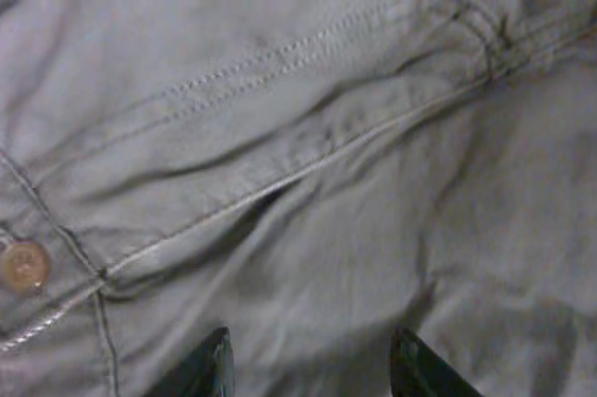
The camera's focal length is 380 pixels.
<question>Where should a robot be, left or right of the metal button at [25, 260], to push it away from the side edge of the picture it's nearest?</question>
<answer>left</answer>
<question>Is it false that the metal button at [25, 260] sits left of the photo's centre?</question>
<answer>no</answer>
